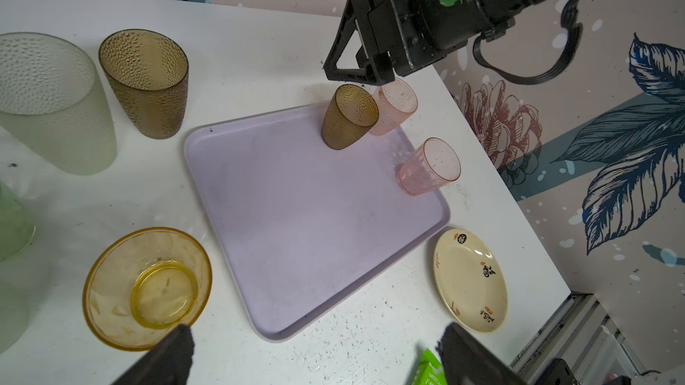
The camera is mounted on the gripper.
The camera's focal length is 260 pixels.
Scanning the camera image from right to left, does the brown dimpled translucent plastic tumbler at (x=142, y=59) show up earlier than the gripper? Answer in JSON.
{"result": "no"}

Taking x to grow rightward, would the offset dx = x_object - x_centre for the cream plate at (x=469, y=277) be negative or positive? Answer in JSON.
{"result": "positive"}

